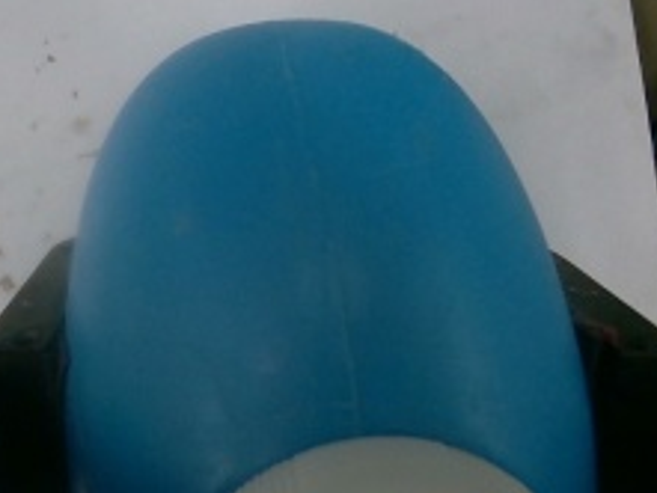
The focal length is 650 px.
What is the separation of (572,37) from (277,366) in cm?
20.1

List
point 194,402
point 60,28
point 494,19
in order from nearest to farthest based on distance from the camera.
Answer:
point 194,402, point 60,28, point 494,19

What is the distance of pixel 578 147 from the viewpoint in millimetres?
236

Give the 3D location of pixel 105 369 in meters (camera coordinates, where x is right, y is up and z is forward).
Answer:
(-0.026, -0.014, 0.071)

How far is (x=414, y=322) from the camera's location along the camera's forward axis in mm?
72

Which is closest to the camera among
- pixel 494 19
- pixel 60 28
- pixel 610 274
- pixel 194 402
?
pixel 194 402

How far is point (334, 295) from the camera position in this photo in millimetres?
72

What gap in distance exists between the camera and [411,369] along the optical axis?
70 mm

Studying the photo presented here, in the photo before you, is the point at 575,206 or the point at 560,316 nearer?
the point at 560,316

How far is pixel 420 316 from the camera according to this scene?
2.86 inches

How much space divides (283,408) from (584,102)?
202 mm

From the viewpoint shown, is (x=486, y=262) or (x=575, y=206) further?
(x=575, y=206)

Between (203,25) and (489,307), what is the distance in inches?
6.29

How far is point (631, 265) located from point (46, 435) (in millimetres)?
224

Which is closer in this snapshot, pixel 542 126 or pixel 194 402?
pixel 194 402

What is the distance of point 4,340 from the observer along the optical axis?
0.242 ft

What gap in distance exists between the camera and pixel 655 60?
36.7cm

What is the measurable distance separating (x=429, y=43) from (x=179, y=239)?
0.168 meters

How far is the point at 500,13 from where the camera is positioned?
0.223 m

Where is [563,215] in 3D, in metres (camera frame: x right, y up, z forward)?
(0.081, 0.011, 0.239)

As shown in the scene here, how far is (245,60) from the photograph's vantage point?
0.087 m

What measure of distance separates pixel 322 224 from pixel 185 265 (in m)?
0.016

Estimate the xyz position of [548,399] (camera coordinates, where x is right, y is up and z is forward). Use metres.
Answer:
(0.024, -0.017, 0.077)
